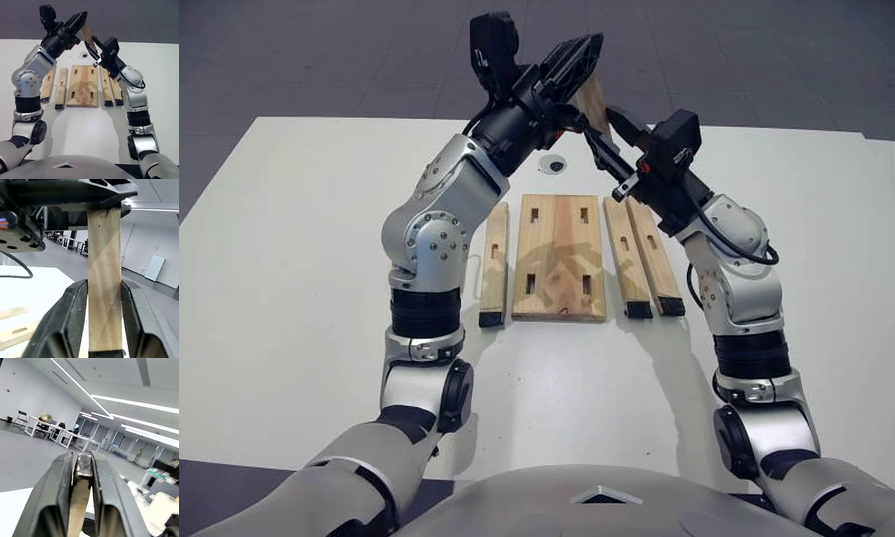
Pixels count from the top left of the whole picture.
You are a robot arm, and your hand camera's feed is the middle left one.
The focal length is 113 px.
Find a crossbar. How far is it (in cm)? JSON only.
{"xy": [104, 265], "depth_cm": 9.7}
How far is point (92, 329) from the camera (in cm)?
9.4
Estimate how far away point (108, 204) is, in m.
0.09
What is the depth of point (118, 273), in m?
0.10
